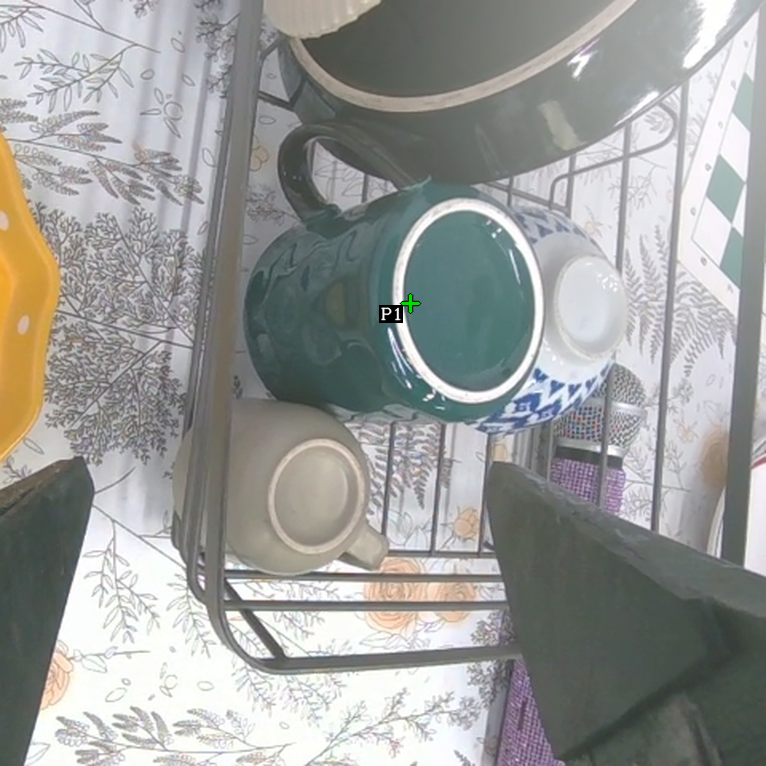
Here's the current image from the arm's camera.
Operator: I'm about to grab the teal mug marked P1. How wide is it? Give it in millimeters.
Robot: roughly 110 mm
